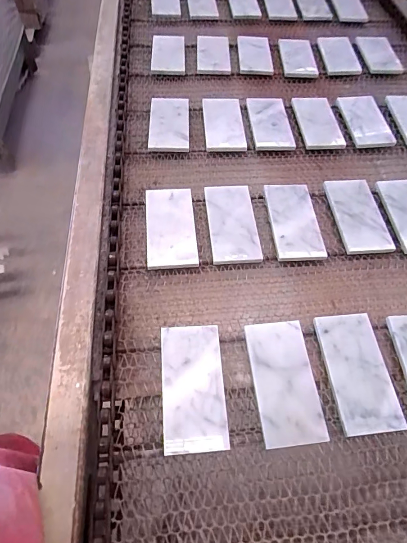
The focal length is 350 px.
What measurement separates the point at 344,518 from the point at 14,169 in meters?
1.965

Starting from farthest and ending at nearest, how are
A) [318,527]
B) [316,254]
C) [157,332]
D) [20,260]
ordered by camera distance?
[20,260] > [316,254] > [157,332] > [318,527]

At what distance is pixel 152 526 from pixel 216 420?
0.429ft

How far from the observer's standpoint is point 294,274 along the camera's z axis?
579 millimetres

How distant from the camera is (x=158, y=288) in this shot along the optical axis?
0.541m

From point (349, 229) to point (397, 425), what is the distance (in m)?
0.314

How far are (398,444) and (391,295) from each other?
22.5 cm

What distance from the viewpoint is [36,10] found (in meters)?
2.115

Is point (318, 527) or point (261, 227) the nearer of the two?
point (318, 527)

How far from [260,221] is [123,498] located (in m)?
0.452

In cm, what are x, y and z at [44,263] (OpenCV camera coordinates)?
(-67.5, -3.5, 149.0)

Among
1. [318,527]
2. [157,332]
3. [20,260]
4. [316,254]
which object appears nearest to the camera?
[318,527]

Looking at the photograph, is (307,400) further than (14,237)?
No

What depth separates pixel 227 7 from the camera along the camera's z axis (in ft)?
3.578

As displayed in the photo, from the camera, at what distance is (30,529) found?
1.038ft

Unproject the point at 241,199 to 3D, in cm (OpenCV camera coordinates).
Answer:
(6.7, -12.5, 61.2)

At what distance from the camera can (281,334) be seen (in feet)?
1.607

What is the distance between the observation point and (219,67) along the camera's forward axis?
2.789 feet

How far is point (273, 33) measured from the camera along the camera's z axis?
41.46 inches

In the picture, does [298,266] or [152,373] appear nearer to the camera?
[152,373]

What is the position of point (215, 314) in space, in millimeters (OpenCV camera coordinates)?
(19, 64, 526)

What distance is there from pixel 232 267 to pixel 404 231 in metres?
0.313

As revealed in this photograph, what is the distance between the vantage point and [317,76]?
873mm
